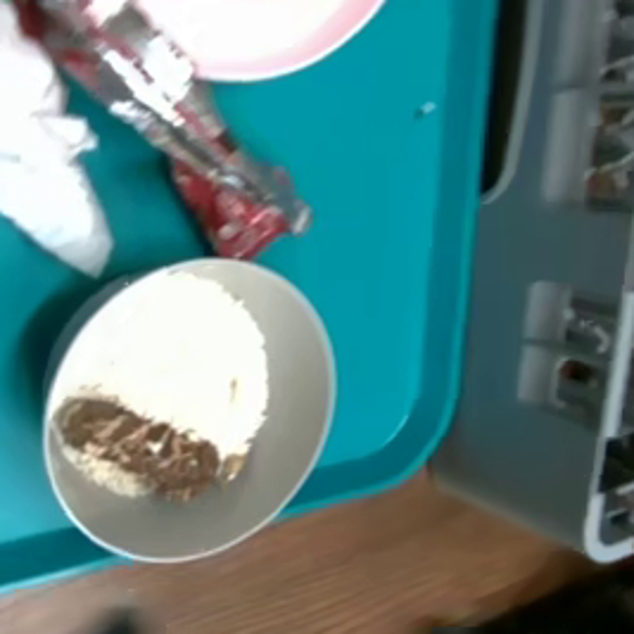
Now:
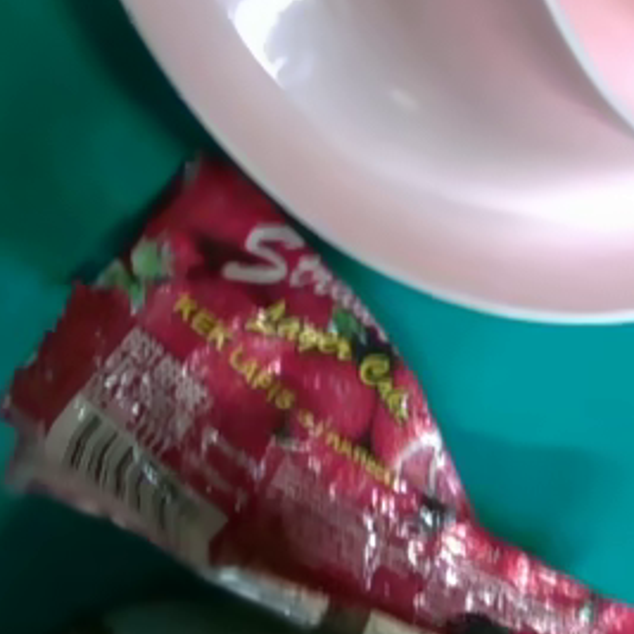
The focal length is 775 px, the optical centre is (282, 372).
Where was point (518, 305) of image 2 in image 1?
[242, 74]
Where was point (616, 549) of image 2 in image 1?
[338, 210]
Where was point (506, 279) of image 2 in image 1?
[233, 65]
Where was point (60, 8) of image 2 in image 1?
out of view
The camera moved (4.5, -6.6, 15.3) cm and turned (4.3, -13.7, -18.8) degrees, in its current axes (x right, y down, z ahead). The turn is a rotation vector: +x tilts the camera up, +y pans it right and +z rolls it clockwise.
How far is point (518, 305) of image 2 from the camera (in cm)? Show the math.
Same point in image 1: (242, 74)
Lens distortion: small
With the camera's turn undone = (242, 74) rotated by (-4.3, 13.7, 18.8) degrees = (515, 164)
Parallax in y = 164 - 305 = -141 px
Pixels from centre = 164 - 372 = -208 px
Depth = (focal length * move down - pixels from centre * move ahead) / parallax = (775 * (-6.6) - (-208) * 15.3) / (-141) = (-5115 - (-3182.4)) / (-141) = -1932.6 / (-141) = 13.7 cm
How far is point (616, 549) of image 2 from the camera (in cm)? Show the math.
Same point in image 1: (338, 210)
Lens distortion: small
With the camera's turn undone = (338, 210) rotated by (-4.3, 13.7, 18.8) degrees = (569, 321)
Parallax in y = 321 - 549 = -228 px
Pixels from centre = 321 - 372 = -51 px
Depth = (focal length * move down - pixels from centre * move ahead) / parallax = (775 * (-6.6) - (-51) * 15.3) / (-228) = (-5115 - (-780.3)) / (-228) = -4334.7 / (-228) = 19.0 cm
